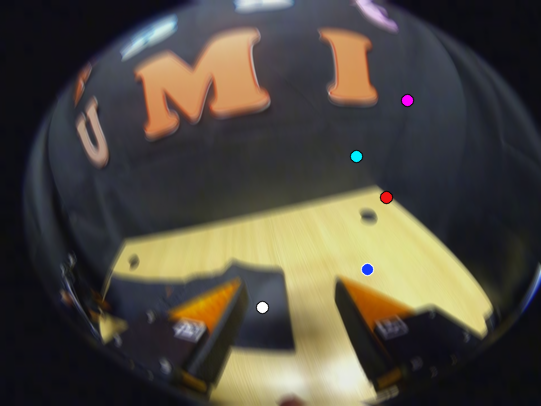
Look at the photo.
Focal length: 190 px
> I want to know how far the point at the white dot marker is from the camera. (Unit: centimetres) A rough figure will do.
approx. 30 cm
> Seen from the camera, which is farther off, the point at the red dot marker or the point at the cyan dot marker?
the point at the red dot marker
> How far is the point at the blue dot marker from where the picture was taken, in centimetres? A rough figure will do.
approx. 35 cm
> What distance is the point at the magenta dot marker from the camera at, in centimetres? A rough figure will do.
approx. 36 cm
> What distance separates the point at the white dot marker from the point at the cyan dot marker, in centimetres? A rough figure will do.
approx. 53 cm
